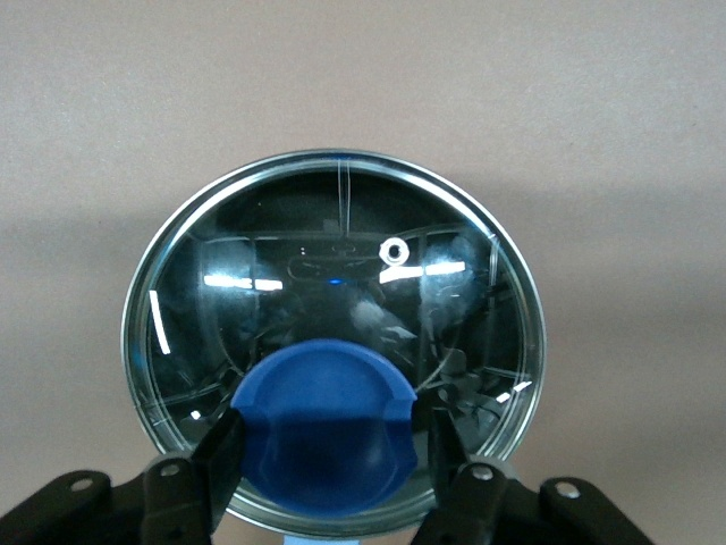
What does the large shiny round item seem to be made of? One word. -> Glass
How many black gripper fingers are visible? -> There are two black gripper fingers.
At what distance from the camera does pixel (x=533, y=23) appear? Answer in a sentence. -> Pixel (x=533, y=23) is at a depth of 230 millimeters.
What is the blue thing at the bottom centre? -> A lid's knob
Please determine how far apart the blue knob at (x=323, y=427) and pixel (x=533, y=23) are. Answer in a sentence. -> The blue knob at (x=323, y=427) and pixel (x=533, y=23) are 227 millimeters apart.
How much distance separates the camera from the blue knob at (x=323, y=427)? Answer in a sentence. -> Relative to the camera, the blue knob at (x=323, y=427) sits at a depth of 143 millimeters.
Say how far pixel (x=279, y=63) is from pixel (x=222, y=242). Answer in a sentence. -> The direct distance between pixel (x=279, y=63) and pixel (x=222, y=242) works out to 108 millimeters.
